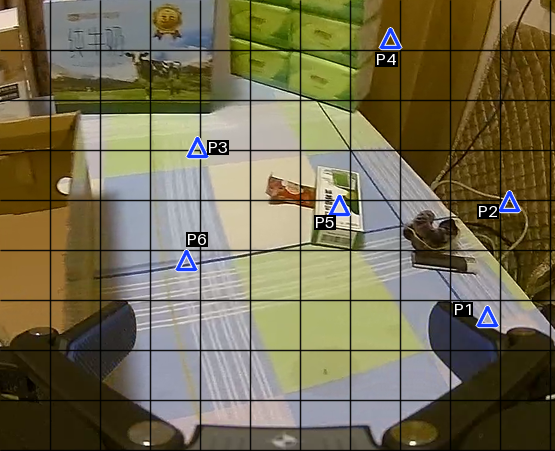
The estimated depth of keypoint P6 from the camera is 484 mm.
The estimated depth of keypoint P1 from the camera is 454 mm.
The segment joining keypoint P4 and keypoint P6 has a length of 697 mm.
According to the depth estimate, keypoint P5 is 530 mm from the camera.
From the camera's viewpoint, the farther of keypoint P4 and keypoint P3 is keypoint P4.
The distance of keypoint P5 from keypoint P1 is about 218 mm.
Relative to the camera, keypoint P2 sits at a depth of 891 mm.
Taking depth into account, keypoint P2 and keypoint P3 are 675 mm apart.
